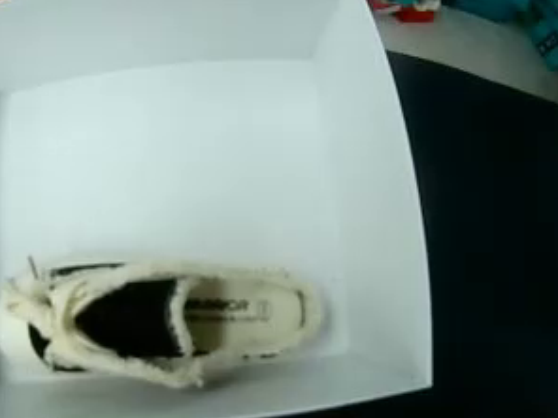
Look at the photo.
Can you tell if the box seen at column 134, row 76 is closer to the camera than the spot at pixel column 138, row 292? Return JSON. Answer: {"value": false}
